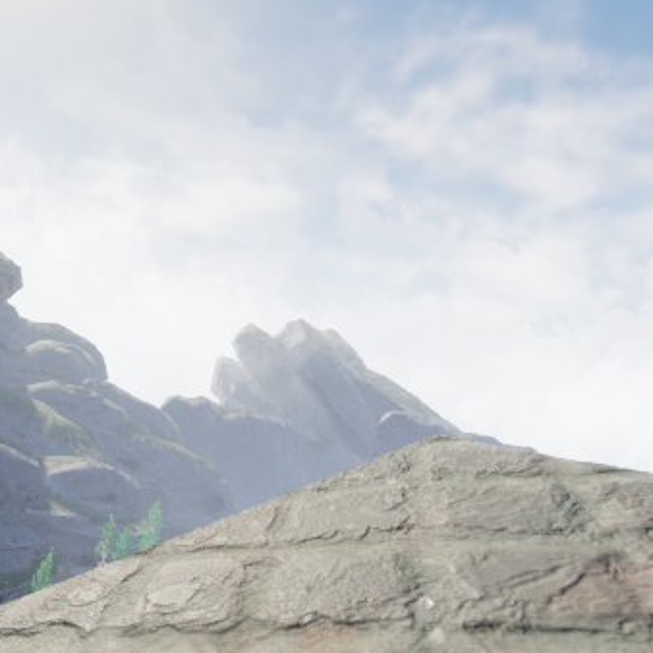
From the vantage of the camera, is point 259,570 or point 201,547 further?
point 201,547

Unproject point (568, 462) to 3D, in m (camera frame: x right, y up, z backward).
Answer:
(0.42, -0.24, -1.25)

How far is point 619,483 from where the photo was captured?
3.70 feet

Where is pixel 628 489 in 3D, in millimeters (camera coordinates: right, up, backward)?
(453, -246, -1102)

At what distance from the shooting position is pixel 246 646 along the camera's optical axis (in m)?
0.80

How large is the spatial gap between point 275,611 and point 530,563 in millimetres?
341

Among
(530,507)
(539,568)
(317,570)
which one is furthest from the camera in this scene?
(530,507)

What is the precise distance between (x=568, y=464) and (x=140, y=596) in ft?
2.55

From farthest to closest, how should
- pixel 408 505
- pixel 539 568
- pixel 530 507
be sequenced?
pixel 408 505
pixel 530 507
pixel 539 568

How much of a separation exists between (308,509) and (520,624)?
48cm

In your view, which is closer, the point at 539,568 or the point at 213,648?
the point at 213,648

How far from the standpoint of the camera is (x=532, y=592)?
849 mm

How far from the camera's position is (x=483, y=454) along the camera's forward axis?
4.44 ft

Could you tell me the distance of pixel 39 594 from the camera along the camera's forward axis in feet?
3.28

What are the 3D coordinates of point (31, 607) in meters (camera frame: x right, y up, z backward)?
(-0.46, -0.44, -0.96)

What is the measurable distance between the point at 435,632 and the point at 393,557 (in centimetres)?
19

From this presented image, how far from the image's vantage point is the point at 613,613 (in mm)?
791

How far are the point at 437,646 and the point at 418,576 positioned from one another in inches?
6.0

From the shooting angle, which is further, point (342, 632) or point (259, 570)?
point (259, 570)

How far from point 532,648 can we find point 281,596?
0.32m

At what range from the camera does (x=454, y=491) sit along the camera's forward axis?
119cm

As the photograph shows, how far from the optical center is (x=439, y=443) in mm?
1465

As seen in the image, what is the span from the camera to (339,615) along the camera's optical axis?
84cm
